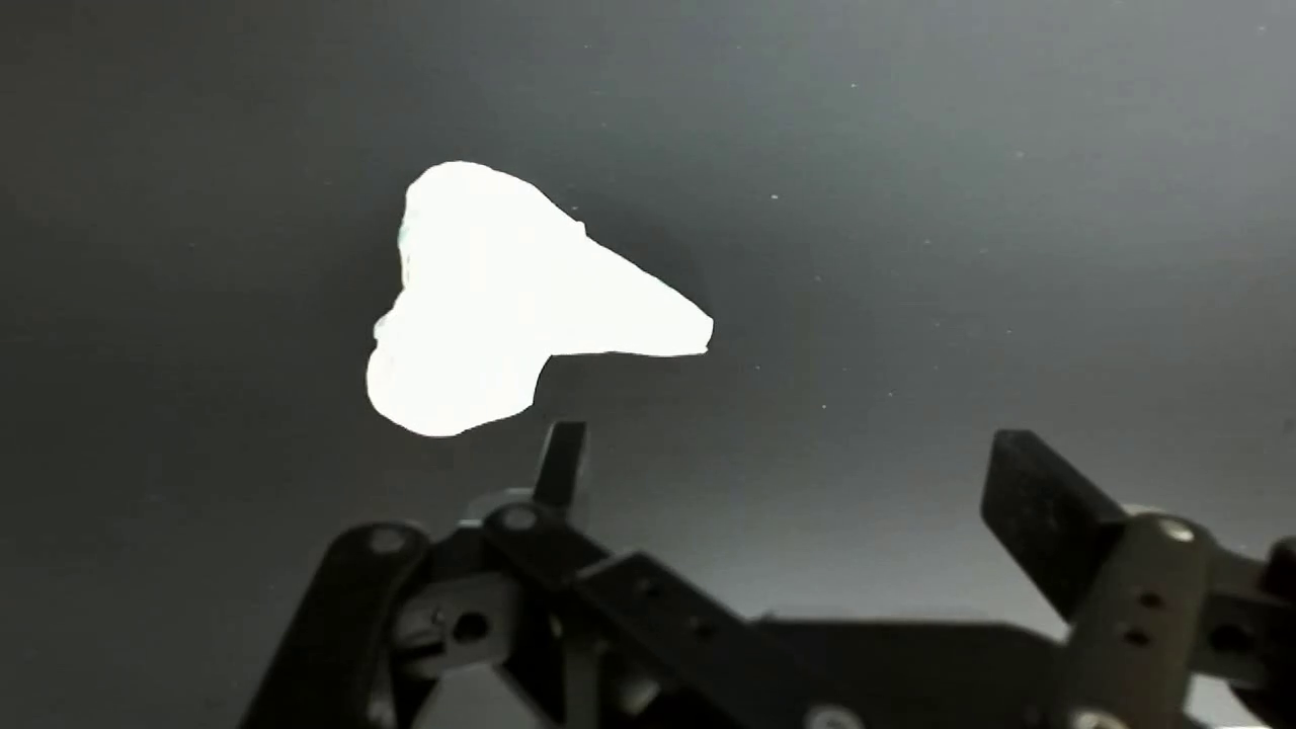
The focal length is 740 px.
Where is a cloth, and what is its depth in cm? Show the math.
Location: (477, 304)
Opposite edges: (402, 288), (685, 355)
Span in the image = sqrt((685 - 402)^2 + (355 - 288)^2) = 291 px
Physical span ≈ 18.2 cm
Depth = focal length * physical span / span in the image = 740 * 18.2 / 291 = 46.3 cm
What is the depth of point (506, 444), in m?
0.527
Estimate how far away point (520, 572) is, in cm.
10.4
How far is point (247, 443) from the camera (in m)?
0.524
